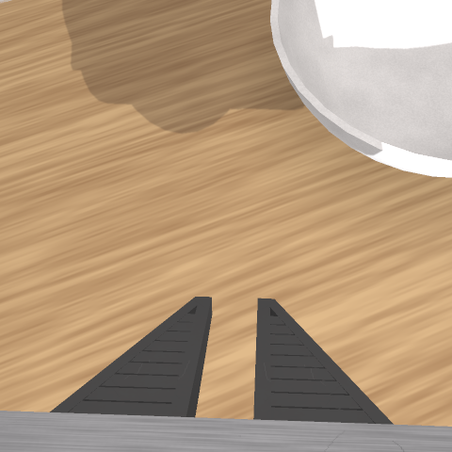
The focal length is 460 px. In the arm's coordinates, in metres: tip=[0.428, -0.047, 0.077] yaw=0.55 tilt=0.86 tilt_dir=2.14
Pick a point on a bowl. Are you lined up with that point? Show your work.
Bowl: at (425, 79)
Where the gripper would land, going straight down: (244, 342)
Offset right in the image ~ 0.084 m
Offset up in the image ~ 0.127 m
Image right, in the arm's axes = (cos(yaw), sin(yaw)) = (cos(0.55), sin(0.55)) = (0.853, 0.523)
Image up, in the arm's axes = (-sin(yaw), cos(yaw)) = (-0.523, 0.853)
Move = offset right * image right + offset up * image up = 0.084 * (0.853, 0.523) + 0.127 * (-0.523, 0.853) = (0.005, 0.152) m
Goal = tip + move = (0.428, -0.047) + (0.005, 0.152) = (0.433, 0.105) m
Length of the move = sqrt(0.005**2 + 0.152**2) = 0.152 m
Lined up (within 0.02 m)? 0.152 >= 0.02, so no
